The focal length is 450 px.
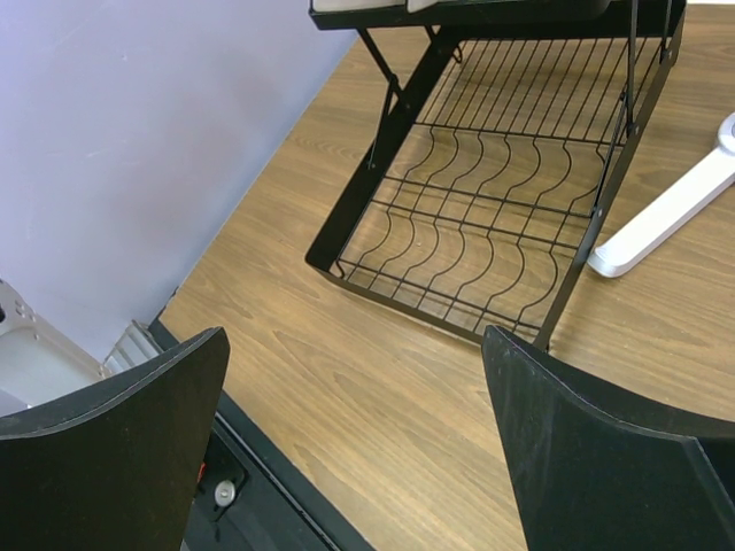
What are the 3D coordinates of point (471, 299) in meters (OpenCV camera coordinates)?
(0.107, 0.022, 0.479)

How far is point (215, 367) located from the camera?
5.41 inches

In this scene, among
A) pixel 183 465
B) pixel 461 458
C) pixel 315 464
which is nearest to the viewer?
pixel 183 465

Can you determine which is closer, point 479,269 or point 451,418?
point 451,418

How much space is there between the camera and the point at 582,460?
0.079 metres

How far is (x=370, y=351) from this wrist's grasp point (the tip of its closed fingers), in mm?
389

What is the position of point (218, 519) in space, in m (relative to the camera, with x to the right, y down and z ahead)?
(-0.181, 0.289, 0.534)

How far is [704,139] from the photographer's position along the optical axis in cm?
45.0

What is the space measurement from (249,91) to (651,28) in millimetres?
578

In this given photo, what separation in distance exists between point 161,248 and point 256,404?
0.344m

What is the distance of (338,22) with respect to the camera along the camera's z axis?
0.412 meters

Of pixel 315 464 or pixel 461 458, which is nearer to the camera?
pixel 461 458

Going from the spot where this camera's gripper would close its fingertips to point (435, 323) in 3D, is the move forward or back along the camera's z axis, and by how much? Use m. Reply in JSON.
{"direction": "forward", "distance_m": 0.314}

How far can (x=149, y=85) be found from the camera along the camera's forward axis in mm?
646

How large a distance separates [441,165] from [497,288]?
0.621 feet

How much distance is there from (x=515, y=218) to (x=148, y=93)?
1.787 feet

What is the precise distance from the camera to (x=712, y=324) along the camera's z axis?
38.3 centimetres

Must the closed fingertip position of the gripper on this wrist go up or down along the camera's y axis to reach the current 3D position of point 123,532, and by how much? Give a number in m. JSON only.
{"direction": "down", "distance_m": 0.030}

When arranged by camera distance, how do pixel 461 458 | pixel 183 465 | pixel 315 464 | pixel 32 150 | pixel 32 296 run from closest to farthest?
1. pixel 183 465
2. pixel 461 458
3. pixel 315 464
4. pixel 32 150
5. pixel 32 296

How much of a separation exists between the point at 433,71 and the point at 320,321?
0.374 m

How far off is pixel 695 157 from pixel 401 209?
1.035ft

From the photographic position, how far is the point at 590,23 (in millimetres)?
512

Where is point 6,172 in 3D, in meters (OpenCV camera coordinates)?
(-0.468, -0.135, 0.572)

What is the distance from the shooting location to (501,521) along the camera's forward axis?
39.8cm

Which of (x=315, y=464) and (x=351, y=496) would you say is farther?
(x=315, y=464)

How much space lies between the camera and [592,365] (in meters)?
0.415

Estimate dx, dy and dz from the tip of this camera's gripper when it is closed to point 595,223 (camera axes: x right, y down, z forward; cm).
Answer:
(21.3, -7.0, 26.4)
